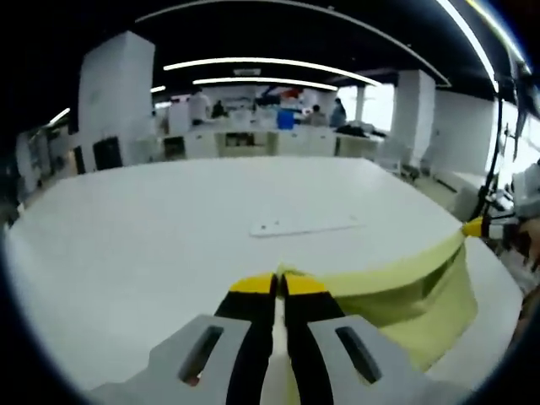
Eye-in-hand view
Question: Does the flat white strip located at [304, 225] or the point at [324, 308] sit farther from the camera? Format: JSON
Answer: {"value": "flat white strip located at [304, 225]"}

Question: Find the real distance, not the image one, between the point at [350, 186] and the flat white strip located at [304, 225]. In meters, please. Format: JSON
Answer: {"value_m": 0.320}

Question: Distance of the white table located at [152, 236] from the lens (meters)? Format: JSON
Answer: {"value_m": 0.320}

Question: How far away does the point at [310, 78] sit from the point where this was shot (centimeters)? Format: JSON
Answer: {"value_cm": 523.6}

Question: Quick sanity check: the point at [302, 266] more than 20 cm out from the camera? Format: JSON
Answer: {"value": true}

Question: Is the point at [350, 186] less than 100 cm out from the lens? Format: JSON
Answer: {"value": true}

